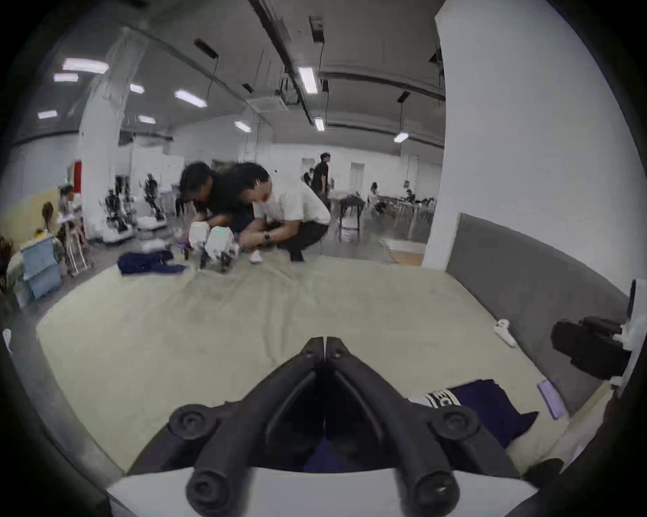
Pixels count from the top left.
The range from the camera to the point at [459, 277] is 36.0 inches.
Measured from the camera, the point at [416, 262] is 103.4 inches away.
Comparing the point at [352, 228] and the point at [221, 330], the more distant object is the point at [352, 228].
